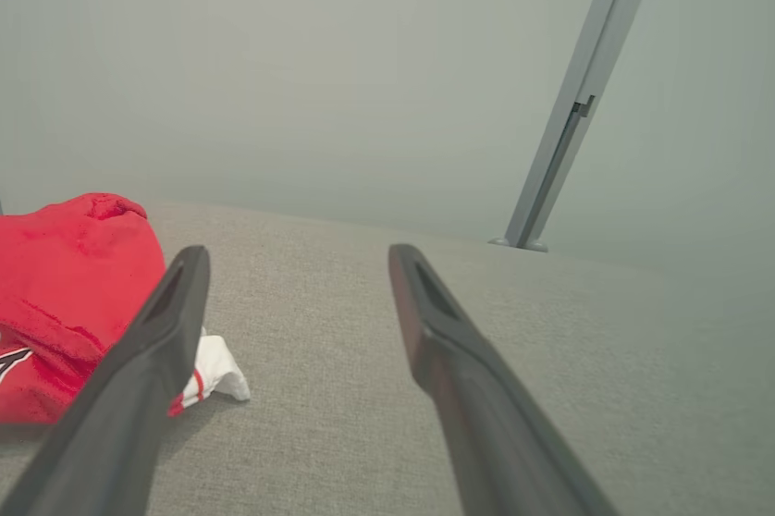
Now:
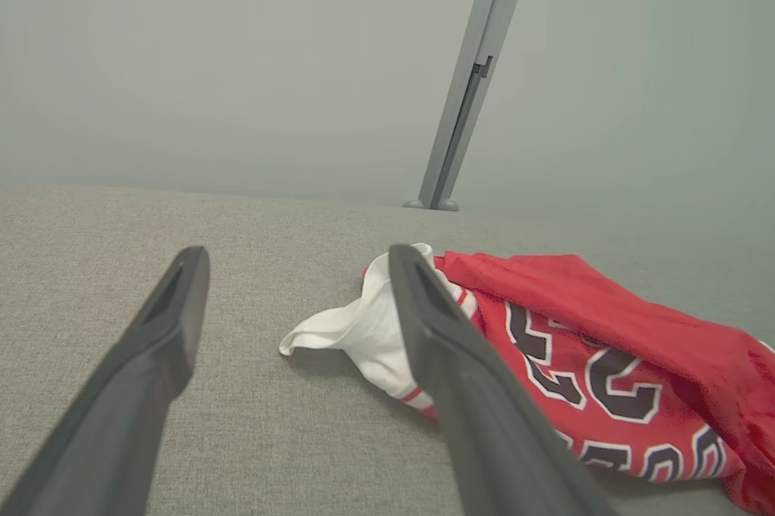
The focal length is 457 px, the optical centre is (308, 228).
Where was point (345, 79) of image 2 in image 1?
[438, 112]
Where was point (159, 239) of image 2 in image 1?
[260, 257]
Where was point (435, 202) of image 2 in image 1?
[522, 242]
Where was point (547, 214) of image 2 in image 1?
[645, 263]
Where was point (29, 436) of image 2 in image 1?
hidden
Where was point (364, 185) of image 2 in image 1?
[449, 219]
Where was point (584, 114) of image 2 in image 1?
[694, 159]
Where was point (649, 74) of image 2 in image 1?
[770, 121]
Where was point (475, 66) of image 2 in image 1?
[576, 105]
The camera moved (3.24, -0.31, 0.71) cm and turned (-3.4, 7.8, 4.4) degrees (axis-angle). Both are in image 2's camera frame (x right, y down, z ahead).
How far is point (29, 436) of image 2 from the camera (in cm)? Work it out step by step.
Same point in image 1: hidden, so can't triangulate
Depth by eye ≈ 23.1 cm
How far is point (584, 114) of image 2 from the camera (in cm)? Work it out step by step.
Same point in image 1: (694, 159)
Lens distortion: too large to triangulate
Depth by eye ≈ 78.7 cm
